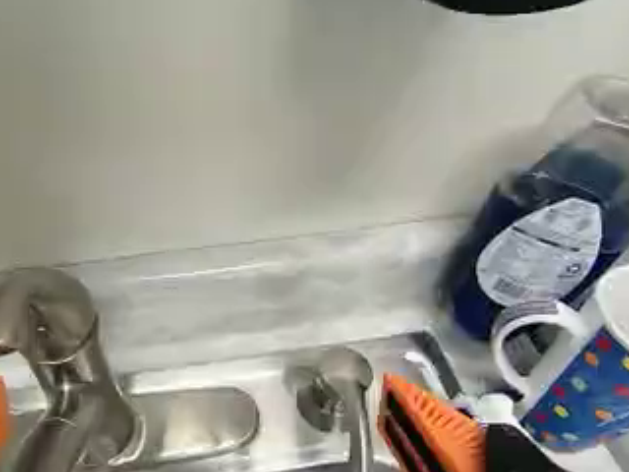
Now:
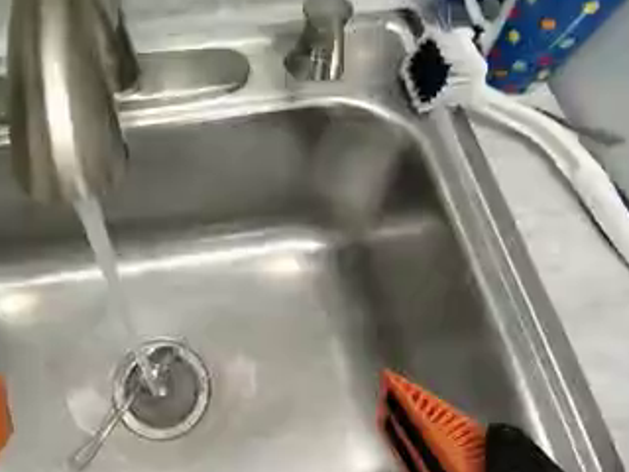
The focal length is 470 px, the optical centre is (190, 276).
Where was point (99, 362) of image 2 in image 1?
out of view
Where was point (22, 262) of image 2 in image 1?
out of view
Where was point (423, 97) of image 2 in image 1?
hidden
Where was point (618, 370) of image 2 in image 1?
out of view
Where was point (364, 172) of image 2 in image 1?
out of view
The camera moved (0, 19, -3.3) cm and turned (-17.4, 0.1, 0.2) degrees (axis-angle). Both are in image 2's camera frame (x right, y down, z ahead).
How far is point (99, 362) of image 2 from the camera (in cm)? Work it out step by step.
In image 1: out of view, so can't triangulate
Depth ≈ 55.9 cm
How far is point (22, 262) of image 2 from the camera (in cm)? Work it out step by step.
In image 1: out of view, so can't triangulate
Depth ≈ 56.4 cm
